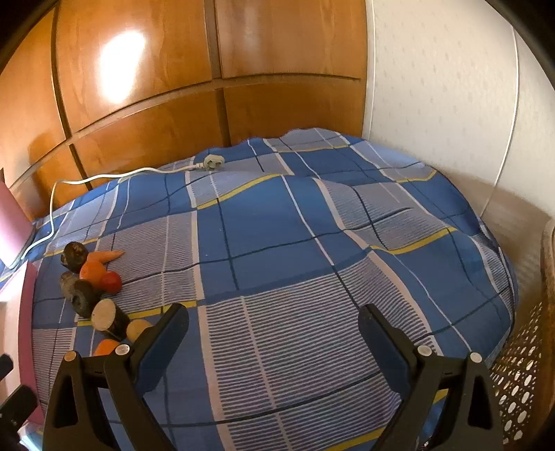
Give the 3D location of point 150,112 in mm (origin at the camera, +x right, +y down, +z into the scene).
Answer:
(-270, -285, 347)

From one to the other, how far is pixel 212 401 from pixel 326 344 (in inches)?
3.86

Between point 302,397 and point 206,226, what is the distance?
0.218 m

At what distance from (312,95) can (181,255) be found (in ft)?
1.560

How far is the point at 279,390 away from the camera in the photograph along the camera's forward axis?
0.409 ft

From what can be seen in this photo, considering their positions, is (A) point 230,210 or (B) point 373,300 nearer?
(B) point 373,300

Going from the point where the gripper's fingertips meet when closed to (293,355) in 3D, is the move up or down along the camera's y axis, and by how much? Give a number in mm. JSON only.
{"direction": "down", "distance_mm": 50}

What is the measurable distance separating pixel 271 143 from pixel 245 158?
0.325ft

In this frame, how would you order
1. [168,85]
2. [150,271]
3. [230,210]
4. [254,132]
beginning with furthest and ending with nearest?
[254,132] → [168,85] → [230,210] → [150,271]

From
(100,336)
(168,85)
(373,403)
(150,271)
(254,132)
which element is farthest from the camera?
(254,132)

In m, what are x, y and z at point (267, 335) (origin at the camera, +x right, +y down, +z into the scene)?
(-0.005, 0.075, 0.160)

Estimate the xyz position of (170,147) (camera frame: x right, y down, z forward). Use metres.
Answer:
(-0.239, -0.219, 0.421)

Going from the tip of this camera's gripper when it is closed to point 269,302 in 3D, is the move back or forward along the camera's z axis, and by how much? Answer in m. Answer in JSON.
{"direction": "forward", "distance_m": 0.054}

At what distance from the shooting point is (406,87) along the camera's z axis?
1.054ft

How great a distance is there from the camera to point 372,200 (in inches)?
9.46

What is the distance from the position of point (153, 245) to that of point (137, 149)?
310mm

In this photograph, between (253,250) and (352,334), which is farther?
(253,250)

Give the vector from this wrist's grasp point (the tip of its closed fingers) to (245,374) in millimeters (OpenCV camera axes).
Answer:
(-22, 62, 6)

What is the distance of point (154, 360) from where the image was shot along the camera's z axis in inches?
2.61

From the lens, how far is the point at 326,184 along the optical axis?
0.857ft

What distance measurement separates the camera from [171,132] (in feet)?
1.306

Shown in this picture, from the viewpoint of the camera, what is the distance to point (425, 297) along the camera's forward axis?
0.491 feet

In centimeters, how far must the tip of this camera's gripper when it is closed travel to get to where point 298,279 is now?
7.4

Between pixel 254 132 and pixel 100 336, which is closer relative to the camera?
pixel 100 336

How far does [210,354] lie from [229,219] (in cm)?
16.9

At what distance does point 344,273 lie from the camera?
200 mm

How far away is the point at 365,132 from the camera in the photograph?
1.737 feet
